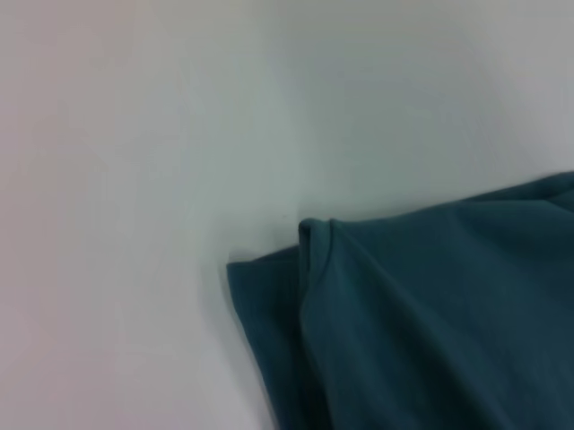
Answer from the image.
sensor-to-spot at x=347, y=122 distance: 26.0 cm
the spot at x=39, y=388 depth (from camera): 18.5 cm
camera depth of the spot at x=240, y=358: 20.5 cm
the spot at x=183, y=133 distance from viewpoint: 23.5 cm
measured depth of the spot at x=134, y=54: 24.4 cm
